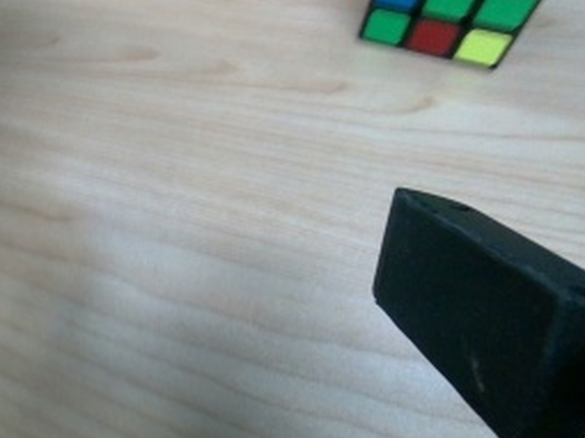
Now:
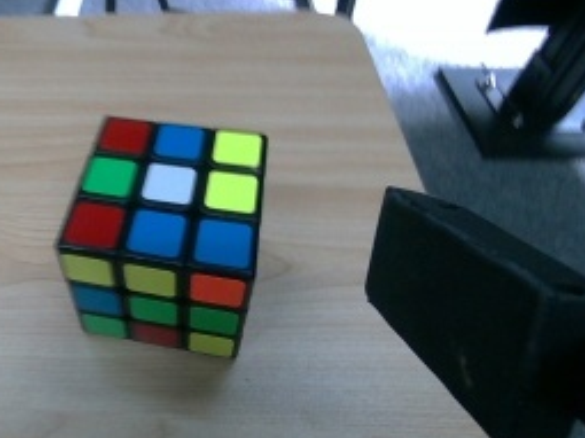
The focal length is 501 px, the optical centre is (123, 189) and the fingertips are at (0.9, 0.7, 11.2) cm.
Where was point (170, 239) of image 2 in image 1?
out of view
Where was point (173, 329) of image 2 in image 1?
[454, 26]
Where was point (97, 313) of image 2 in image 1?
[390, 7]
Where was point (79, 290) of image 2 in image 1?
out of view
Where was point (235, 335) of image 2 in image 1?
[515, 29]
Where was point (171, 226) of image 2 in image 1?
out of view
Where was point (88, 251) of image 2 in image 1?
out of view
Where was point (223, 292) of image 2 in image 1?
out of view
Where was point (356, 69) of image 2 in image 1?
out of view
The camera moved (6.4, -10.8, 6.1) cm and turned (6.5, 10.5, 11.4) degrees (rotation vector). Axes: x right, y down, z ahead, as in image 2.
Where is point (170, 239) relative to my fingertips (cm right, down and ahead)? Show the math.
Same point in image 1: out of view, so can't triangulate
Estimated depth ≈ 13.9 cm
Right of the camera = (x - centre x) · depth / focal length = (170 - 123) · 13.9 / 501 = 1.3 cm
Down from the camera = (y - centre y) · depth / focal length = (239 - 189) · 13.9 / 501 = 1.4 cm
Offset = (right, down, depth) - fingertips = (1.3, 1.4, 13.9) - (0.9, 0.7, 11.2) = (0.4, 0.7, 2.7) cm
Between the fingers? no
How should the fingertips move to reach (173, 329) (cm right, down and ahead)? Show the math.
Same point in image 1: (454, 26)
Lens distortion: small
With the camera's turn undone = (454, 26) rotated by (-6.5, -10.5, -11.4) degrees = (300, 52)
Parallax in y = 52 - 329 = -277 px
Pixels from centre = 52 - 189 = -137 px
Depth = (focal length · move down - pixels from centre · move ahead) / parallax = (501 · (-10.8) - (-137) · 6.1) / (-277) = (-5410.8 - (-835.7)) / (-277) = -4575.1 / (-277) = 16.5 cm
Right of the camera = (x - centre x) · depth / focal length = (173 - 123) · 16.5 / 501 = 1.6 cm
Down from the camera = (y - centre y) · depth / focal length = (329 - 189) · 16.5 / 501 = 4.6 cm
Offset = (right, down, depth) - fingertips = (1.6, 4.6, 16.5) - (0.9, 0.7, 11.2) = (0.7, 3.9, 5.3) cm
Between the fingers? no
